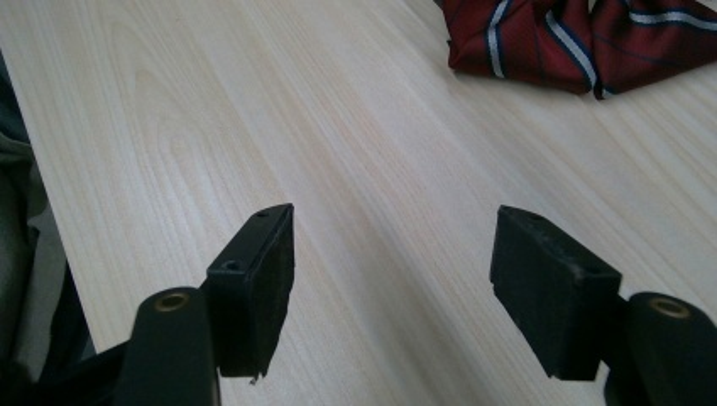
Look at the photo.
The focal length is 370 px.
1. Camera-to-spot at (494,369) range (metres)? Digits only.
0.146
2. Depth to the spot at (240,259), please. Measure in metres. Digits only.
0.073
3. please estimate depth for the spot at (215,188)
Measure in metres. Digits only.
0.181
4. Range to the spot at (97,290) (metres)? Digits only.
0.171
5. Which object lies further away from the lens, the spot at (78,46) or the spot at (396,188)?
spot at (78,46)
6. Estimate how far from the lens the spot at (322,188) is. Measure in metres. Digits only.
0.176
